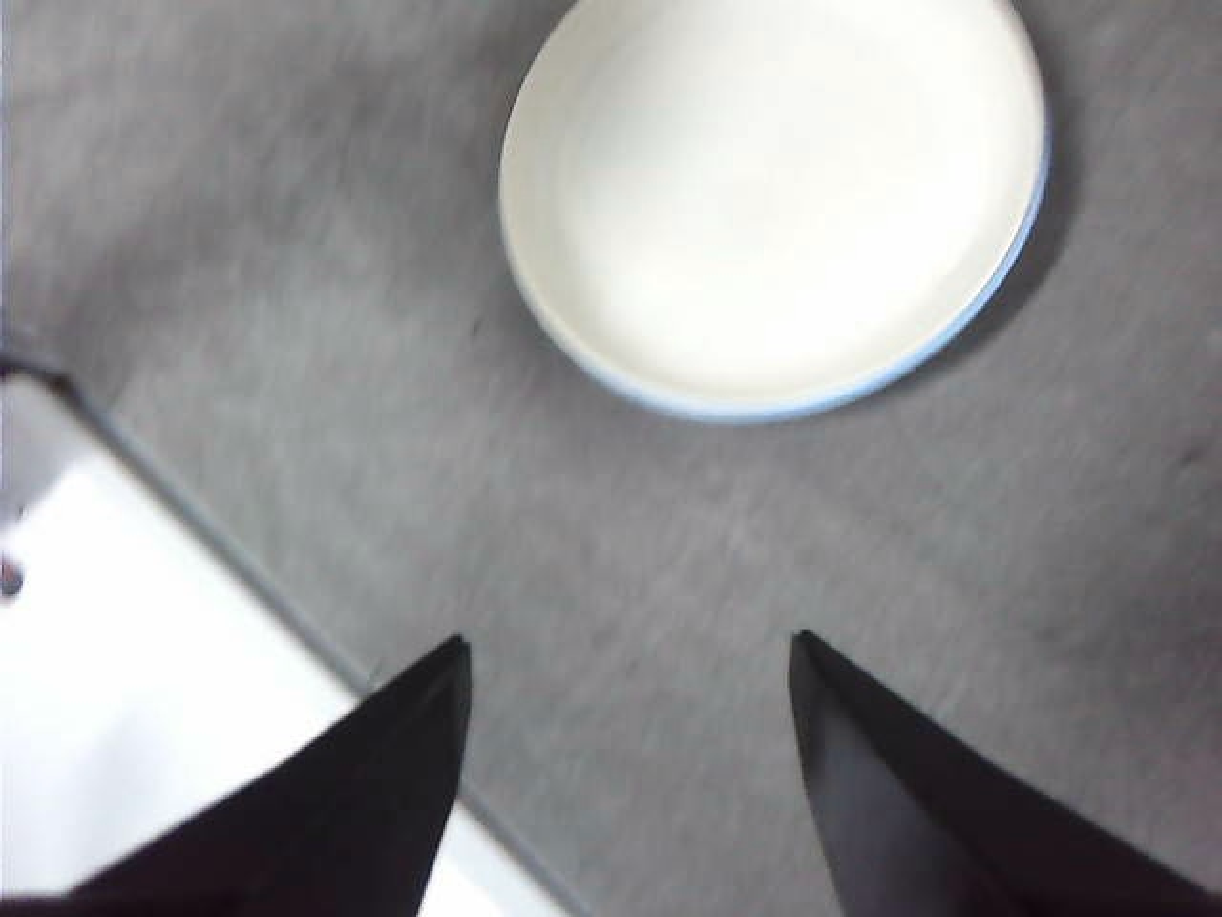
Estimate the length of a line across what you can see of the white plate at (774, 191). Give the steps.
True size ≈ 20.1 cm
Edges: (501, 211), (1037, 211)
Size in pixels = 1037 - 501 = 536 px
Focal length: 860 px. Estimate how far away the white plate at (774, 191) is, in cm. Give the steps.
Distance = focal length * true size / size in pixels = 860 * 20.1 / 536 = 32.2 cm
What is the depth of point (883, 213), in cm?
32.5
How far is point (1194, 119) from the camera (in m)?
0.300
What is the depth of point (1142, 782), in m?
0.263
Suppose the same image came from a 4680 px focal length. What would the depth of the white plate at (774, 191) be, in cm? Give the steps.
Distance = focal length * true size / size in pixels = 4680 * 20.1 / 536 = 175.5 cm
